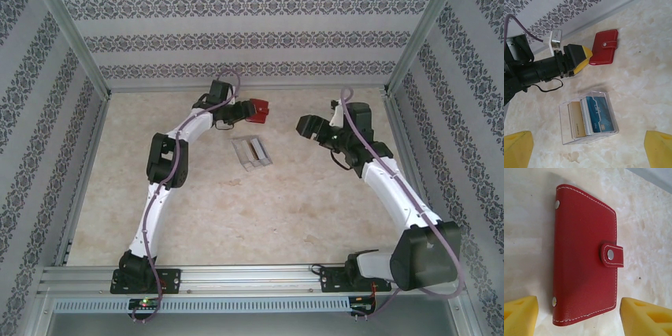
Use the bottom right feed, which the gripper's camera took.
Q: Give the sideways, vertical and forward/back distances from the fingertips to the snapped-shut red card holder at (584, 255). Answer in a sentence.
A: The move that takes the tool tip to the snapped-shut red card holder at (584, 255), in its own frame, is 0.4 centimetres right, 2.1 centimetres up and 3.0 centimetres forward.
